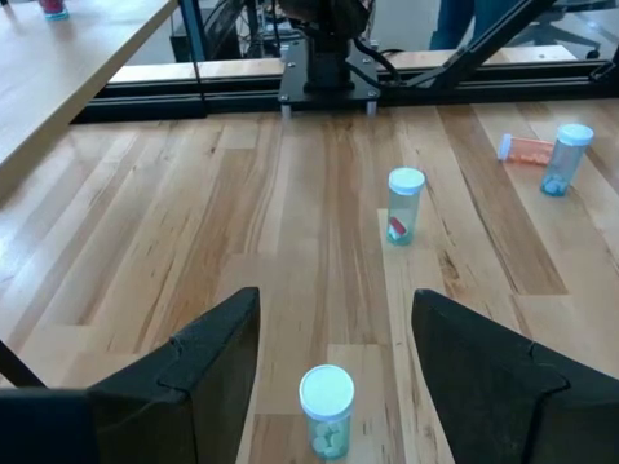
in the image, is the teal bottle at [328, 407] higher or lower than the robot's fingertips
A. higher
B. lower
B.
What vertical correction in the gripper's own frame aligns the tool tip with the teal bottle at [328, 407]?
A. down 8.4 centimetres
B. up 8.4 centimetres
A.
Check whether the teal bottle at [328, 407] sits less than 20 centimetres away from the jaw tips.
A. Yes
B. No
A.
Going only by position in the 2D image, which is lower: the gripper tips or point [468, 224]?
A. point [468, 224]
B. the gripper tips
B.
